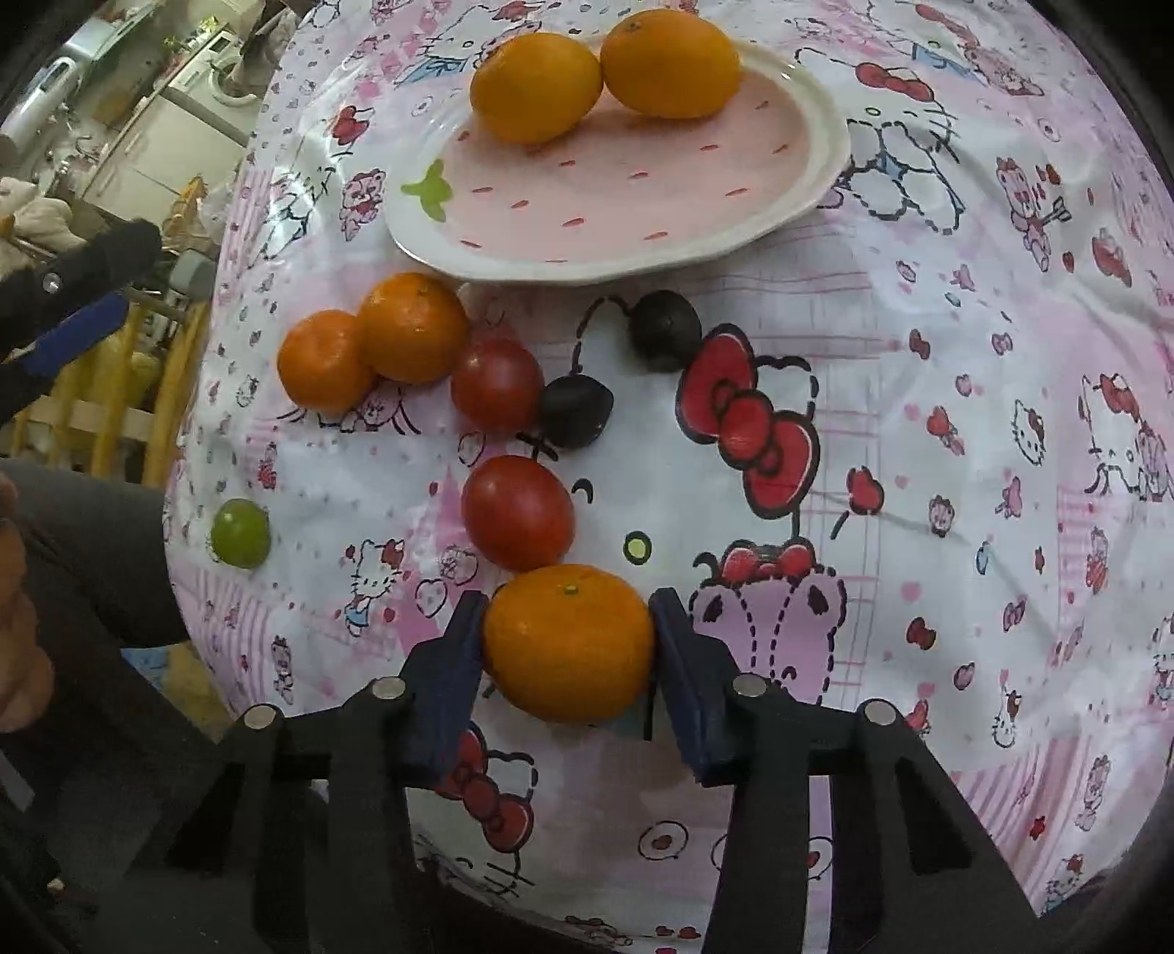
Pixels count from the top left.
How much distance lies between the plate @ (x=633, y=194) and the orange @ (x=569, y=634), point to point, in cm? Roughly is fine. Write numbers in words. -> sixteen centimetres
How much distance lies between the bigger mandarin @ (x=413, y=319) and the Hello Kitty sheet @ (x=952, y=508), point to point, in cm? Roughly is fine. Write numbers in words. -> eighteen centimetres
What's the distance to the plate @ (x=633, y=194) from the camera position, in cm? Roughly is fine. Write numbers in words. -> fifteen centimetres
Which is nearest the camera out of the bigger mandarin @ (x=413, y=319) and the orange @ (x=569, y=634)? -> the orange
Estimate the orange @ (x=569, y=634)'s real width, not how big it looks in the image. Answer in cm. Roughly is fine. Write numbers in words. -> four centimetres
